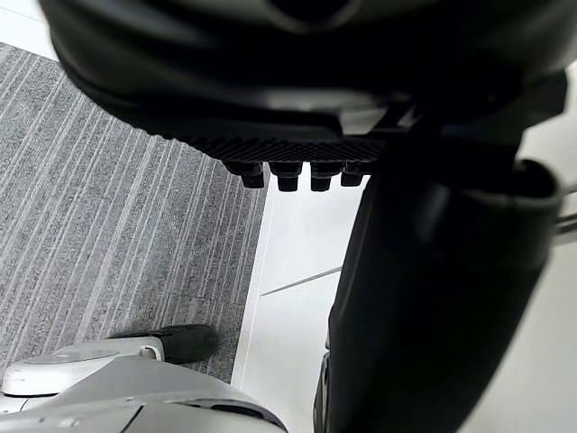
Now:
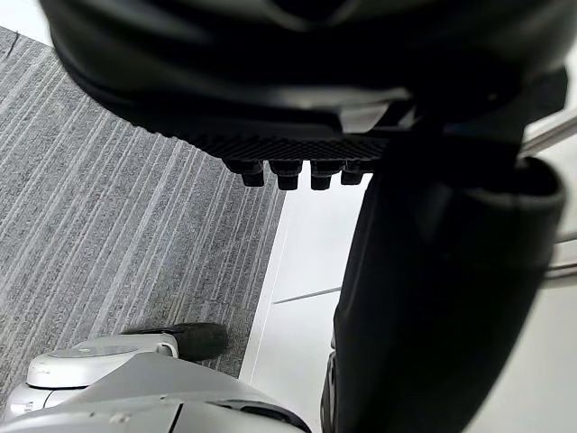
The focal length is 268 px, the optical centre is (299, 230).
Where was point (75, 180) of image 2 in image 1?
[46, 184]
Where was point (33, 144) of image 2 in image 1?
[0, 149]
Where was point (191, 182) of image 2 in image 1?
[168, 178]
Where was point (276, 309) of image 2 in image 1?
[264, 301]
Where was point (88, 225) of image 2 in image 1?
[64, 229]
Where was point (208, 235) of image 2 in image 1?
[191, 232]
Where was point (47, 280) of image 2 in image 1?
[25, 289]
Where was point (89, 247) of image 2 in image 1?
[66, 252]
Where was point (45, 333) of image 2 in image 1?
[28, 343]
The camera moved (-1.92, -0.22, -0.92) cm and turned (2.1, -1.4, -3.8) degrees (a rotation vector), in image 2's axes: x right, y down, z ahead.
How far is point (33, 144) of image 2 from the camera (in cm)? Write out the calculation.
In image 1: (0, 149)
Lens distortion: too large to triangulate
Estimated depth ≈ 53.8 cm
